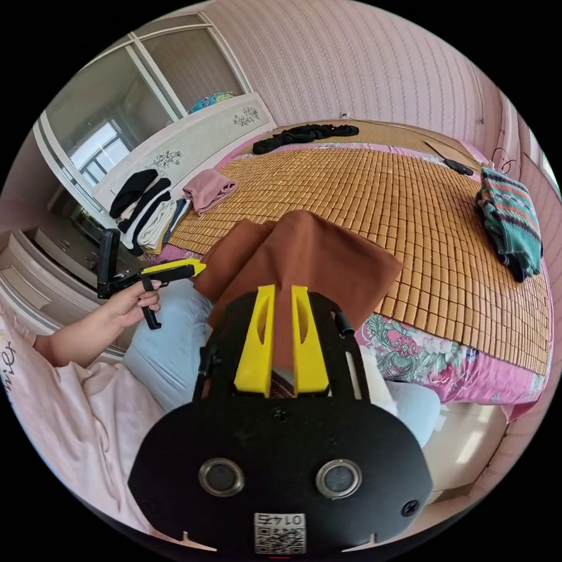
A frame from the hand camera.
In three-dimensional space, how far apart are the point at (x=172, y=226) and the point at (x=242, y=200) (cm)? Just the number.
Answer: 40.4
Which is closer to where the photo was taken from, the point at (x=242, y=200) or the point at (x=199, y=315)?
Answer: point at (x=199, y=315)
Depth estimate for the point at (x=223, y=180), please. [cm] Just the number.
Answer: 67.9
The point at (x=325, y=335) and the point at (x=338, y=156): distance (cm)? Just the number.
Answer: 84.9
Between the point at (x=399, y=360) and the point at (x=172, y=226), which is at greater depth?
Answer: point at (x=172, y=226)
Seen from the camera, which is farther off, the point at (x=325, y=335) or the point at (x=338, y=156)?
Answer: point at (x=338, y=156)
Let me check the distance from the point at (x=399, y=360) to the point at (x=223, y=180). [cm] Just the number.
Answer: 93.6
